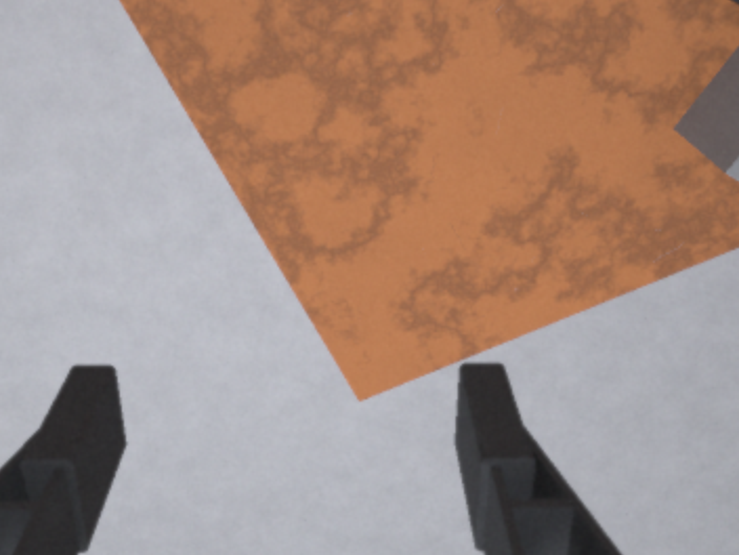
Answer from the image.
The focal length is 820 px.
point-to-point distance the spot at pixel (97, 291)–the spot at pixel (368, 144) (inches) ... 48
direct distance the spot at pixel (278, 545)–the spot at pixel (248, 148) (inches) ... 62
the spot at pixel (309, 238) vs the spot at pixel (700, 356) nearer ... spot at pixel (309, 238)
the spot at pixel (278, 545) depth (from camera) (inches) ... 72
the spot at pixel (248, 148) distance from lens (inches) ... 16
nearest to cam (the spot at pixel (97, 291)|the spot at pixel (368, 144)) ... spot at pixel (368, 144)
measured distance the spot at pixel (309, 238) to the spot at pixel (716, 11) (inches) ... 9
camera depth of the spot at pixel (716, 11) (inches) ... 15
